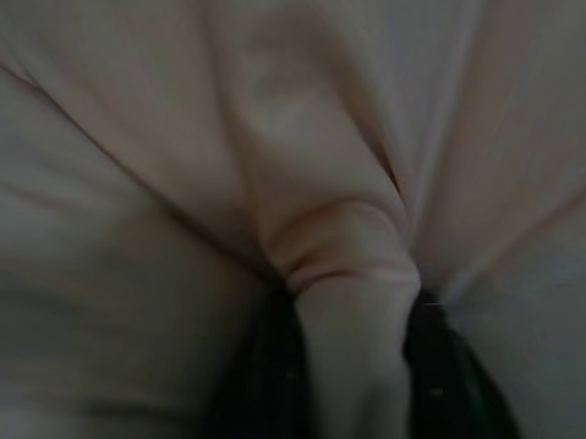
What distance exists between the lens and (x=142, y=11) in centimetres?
8.4

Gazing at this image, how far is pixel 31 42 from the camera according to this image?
0.09 m

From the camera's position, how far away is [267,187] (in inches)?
3.29

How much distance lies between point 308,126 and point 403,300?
0.102ft

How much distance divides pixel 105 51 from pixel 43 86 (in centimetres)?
1.3

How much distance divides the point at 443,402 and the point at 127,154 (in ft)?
0.22

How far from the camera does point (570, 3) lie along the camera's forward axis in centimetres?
7.8

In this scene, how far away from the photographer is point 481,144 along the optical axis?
87 millimetres

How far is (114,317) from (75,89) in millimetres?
40

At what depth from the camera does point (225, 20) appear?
0.261 ft

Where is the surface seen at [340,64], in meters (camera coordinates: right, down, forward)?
(0.007, -0.024, 0.079)

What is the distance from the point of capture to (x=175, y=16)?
0.08 meters

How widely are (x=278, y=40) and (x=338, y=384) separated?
5.3 cm

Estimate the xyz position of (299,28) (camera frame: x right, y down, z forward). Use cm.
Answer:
(0.1, -2.9, 7.8)

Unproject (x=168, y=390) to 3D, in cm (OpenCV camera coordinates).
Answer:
(-2.0, 2.8, 8.2)

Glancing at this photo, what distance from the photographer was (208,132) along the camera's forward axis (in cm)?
8.8

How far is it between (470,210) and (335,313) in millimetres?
32

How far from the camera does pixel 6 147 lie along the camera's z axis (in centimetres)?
9.0
